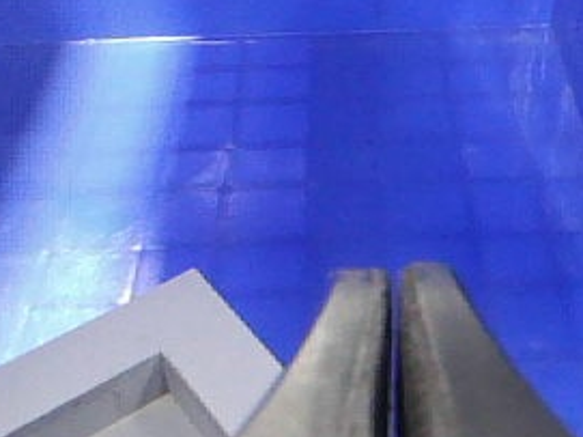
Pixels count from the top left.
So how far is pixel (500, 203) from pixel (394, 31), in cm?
14.0 centimeters

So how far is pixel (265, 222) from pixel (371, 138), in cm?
6.7 centimeters

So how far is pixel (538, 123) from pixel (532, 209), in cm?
5.9 centimeters

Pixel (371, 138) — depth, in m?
0.456 meters

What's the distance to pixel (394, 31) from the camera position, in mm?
522 millimeters

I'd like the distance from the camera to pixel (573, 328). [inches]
14.3 inches

